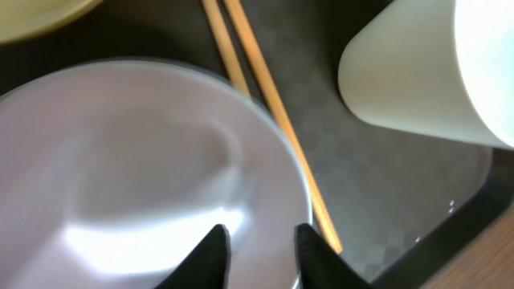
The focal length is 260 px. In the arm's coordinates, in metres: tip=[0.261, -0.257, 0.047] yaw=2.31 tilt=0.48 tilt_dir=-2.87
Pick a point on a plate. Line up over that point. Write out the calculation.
Plate: pixel (145, 157)
Going straight down, the gripper lands at: (238, 207)
Offset right in the picture ≈ -0.045 m
Offset up in the picture ≈ 0.026 m
Picture right, in the arm's axes = (cos(yaw), sin(yaw)) = (cos(2.31), sin(2.31)) = (-0.674, 0.739)
Picture up, in the arm's axes = (-sin(yaw), cos(yaw)) = (-0.739, -0.674)
Move = offset right * picture right + offset up * picture up = -0.045 * (-0.674, 0.739) + 0.026 * (-0.739, -0.674) = (0.011, -0.051) m
Goal = tip + move = (0.261, -0.257) + (0.011, -0.051) = (0.272, -0.308) m
Length of the move = sqrt(0.011^2 + (-0.051)^2) = 0.052 m
Already lined up (within 0.02 m)? 0.052 >= 0.02, so no
